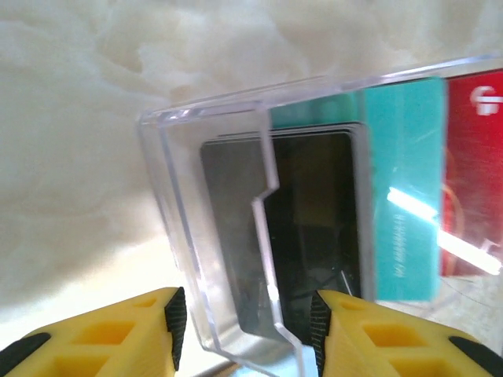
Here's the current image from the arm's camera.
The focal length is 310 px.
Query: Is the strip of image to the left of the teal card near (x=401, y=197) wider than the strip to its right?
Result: yes
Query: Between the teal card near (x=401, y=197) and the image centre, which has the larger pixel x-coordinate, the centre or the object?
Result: the object
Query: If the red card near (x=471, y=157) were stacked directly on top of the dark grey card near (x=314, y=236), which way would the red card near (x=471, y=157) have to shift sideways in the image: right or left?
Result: left
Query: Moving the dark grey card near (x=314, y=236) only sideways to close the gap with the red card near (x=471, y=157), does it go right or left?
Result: right
